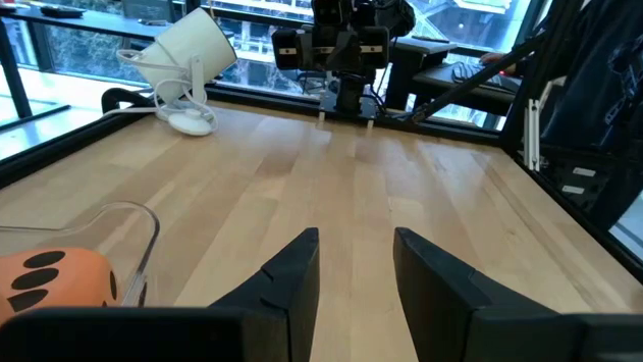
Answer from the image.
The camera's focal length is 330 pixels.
Q1. Determine the distance from the surface at (85, 235) to the surface at (443, 261). Answer in a sentence.
A1. Taking depth into account, the surface at (85, 235) and the surface at (443, 261) are 0.342 m apart.

Q2. Determine the distance from the surface at (521, 270) to the surface at (166, 170). Answer in a sentence.
A2. Taking depth into account, the surface at (521, 270) and the surface at (166, 170) are 0.447 m apart.

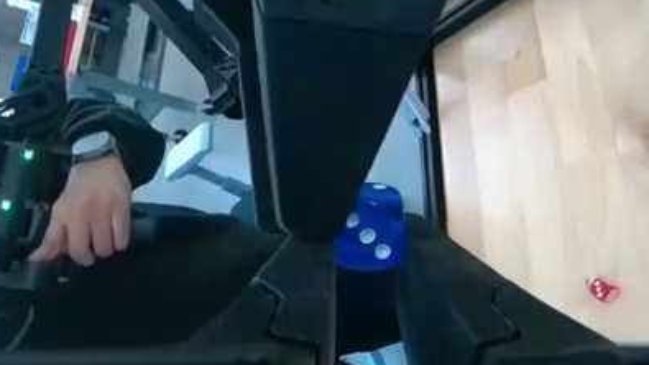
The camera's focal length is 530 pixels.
Q3. Determine the distance from the surface at (569, 286) to the surface at (342, 222). Answer in a sentence.
A3. Taking depth into account, the surface at (569, 286) and the surface at (342, 222) are 0.403 m apart.

Q4. Determine the distance from the surface at (585, 122) to the surface at (423, 285). Answer in a sentence.
A4. Taking depth into account, the surface at (585, 122) and the surface at (423, 285) are 0.429 m apart.

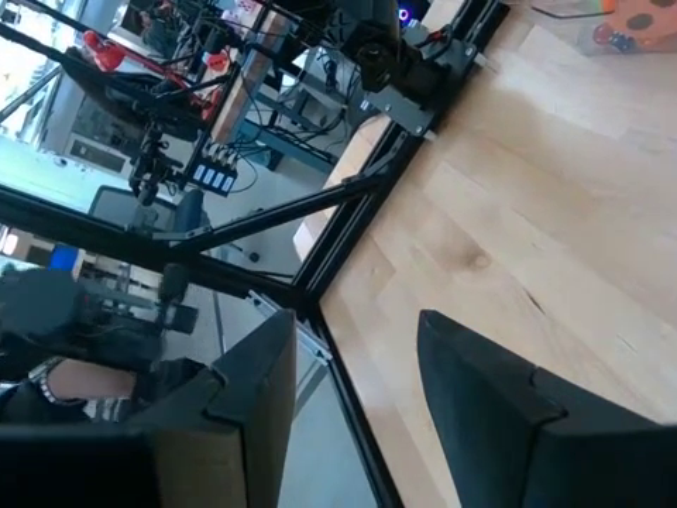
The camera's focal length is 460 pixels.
Q5. Determine the distance from the surface at (219, 57) to the surface at (332, 78). Answer in a sentence.
A5. Taking depth into account, the surface at (219, 57) and the surface at (332, 78) are 0.847 m apart.

Q6. Determine the distance from the surface at (643, 75) to the surface at (169, 95). Answer in a sentence.
A6. Taking depth into account, the surface at (643, 75) and the surface at (169, 95) are 1.982 m apart.

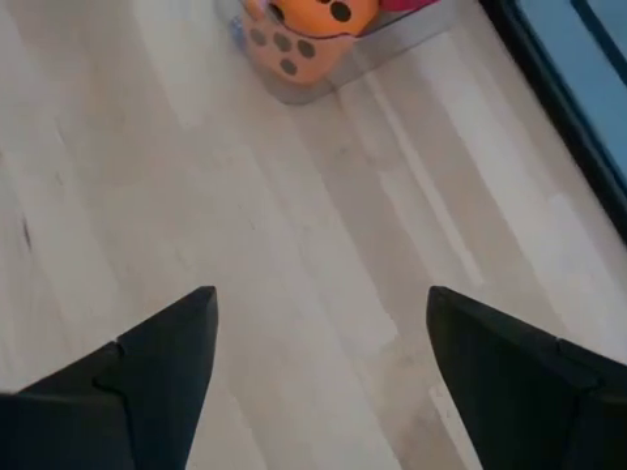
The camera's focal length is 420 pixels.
Q7. Determine the distance from the surface at (145, 234) to the surface at (477, 349). Answer in a sentence.
A7. Taking depth into account, the surface at (145, 234) and the surface at (477, 349) are 0.298 m apart.

Q8. Determine the distance from the surface at (352, 294) to the surface at (504, 127). Answer in a sentence.
A8. Taking depth into account, the surface at (352, 294) and the surface at (504, 127) are 0.224 m apart.

